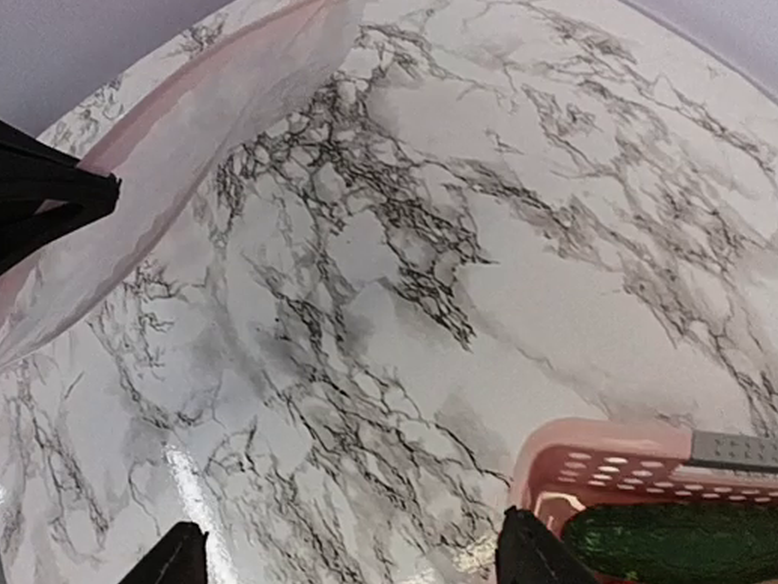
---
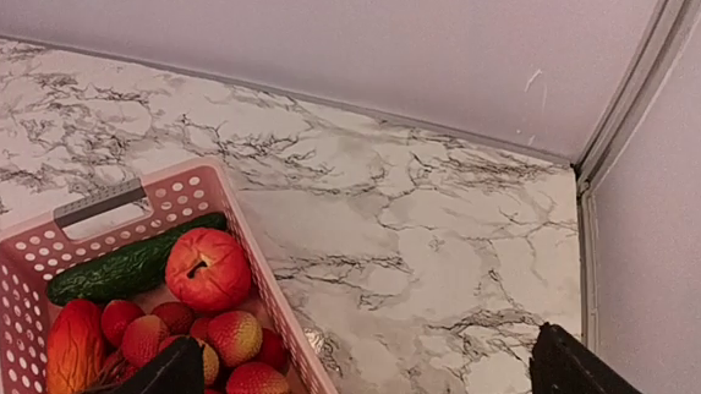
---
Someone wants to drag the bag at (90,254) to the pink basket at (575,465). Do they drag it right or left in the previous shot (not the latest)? right
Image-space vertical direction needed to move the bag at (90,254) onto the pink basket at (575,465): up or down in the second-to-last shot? down
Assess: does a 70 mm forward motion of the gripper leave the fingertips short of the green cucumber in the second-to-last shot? nope
